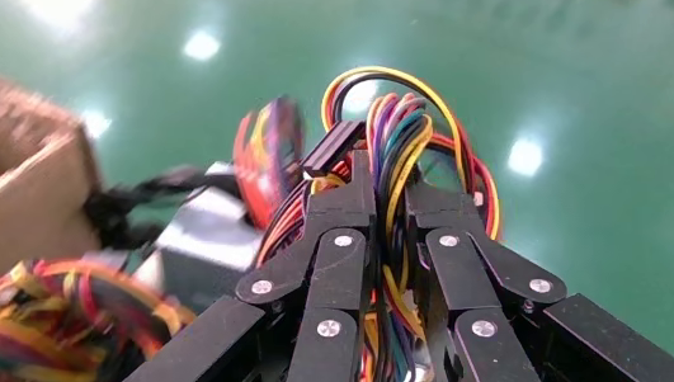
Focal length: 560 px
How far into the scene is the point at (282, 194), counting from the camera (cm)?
31.9 cm
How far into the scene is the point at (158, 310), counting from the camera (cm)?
24.1 cm
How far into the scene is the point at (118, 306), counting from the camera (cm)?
23.7 cm
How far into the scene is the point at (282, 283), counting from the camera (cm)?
10.4 cm
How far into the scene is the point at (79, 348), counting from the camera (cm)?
25.2 cm
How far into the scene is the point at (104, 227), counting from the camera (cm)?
39.9 cm
